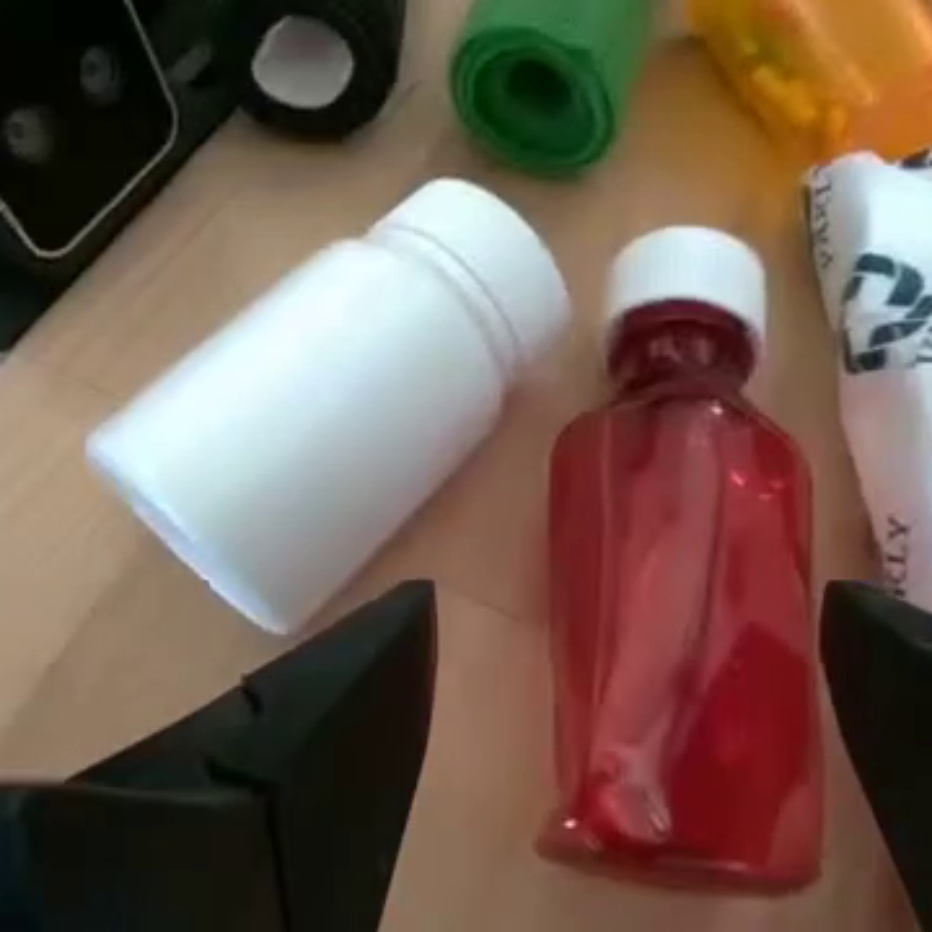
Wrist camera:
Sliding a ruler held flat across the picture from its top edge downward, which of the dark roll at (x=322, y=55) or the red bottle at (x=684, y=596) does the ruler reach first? The dark roll.
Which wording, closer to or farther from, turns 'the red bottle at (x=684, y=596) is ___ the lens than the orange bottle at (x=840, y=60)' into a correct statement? Closer to.
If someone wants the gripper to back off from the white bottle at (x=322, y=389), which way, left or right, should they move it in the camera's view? Right.
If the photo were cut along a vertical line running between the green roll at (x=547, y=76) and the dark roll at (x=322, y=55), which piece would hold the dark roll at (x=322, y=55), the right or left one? Left.
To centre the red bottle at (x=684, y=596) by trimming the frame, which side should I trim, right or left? Left.
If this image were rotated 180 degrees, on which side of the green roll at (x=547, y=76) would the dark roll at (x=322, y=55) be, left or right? Right.
